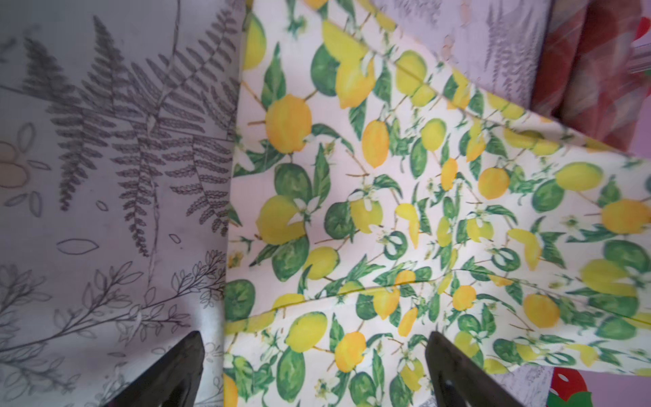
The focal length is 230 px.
I need to line up with the lemon skirt at pixel (426, 211). How far sideways? Reply in plain English. Seen from the wrist camera, the lemon skirt at pixel (426, 211) is offset from the fingertips by 8.1 cm right.
Along the gripper's axis, how far is the lemon skirt at pixel (426, 211) ahead of the jaws? Reply in plain English. The approach-axis offset between the TCP and the lemon skirt at pixel (426, 211) is 8.5 cm.
How far is the lemon skirt at pixel (426, 211) from the tool's pointing line, up or down, in the wrist camera image? Reply in plain English. To line the gripper up with the lemon skirt at pixel (426, 211) in its own frame, it must move 1.6 cm up.
